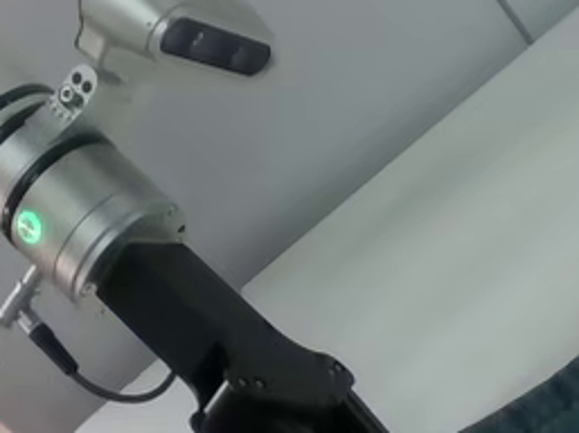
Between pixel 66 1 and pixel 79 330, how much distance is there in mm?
208

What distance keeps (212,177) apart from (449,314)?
0.835ft

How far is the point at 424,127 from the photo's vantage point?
35.01 inches

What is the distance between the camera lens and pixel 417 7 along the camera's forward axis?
86.5 centimetres

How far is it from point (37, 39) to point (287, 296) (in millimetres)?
213

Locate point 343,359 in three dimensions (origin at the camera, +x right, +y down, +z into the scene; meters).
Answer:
(0.027, 0.072, 0.691)

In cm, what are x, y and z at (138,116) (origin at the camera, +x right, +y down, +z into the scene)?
(-9.3, -6.2, 84.3)

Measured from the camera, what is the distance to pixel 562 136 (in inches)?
28.68

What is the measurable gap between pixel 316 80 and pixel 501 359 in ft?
1.05

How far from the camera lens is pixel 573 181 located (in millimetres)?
678

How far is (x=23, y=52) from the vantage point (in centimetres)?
81.3

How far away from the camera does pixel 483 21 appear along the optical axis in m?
0.88

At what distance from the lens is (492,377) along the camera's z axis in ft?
1.90

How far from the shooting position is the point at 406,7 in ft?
2.83

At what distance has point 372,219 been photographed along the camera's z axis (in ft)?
2.69

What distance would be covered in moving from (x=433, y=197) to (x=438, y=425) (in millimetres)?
228

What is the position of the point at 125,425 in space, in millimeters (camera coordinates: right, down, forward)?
(-98, 124, 821)

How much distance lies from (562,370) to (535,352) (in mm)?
34
